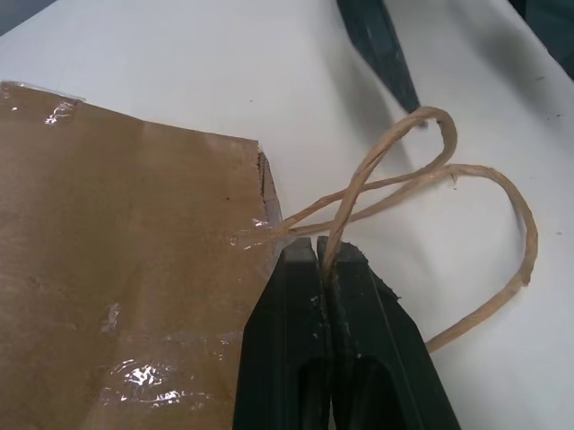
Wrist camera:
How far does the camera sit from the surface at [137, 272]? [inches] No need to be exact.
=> I'd say 4 inches.
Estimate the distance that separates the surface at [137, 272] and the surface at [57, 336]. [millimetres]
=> It's about 26 millimetres.
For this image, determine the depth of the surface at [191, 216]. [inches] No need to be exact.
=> Approximately 5 inches.
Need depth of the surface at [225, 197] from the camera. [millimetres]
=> The surface at [225, 197] sits about 135 millimetres away.
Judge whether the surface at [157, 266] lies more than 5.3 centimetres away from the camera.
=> yes
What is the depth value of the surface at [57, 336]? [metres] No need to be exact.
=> The surface at [57, 336] sits about 0.09 metres away.
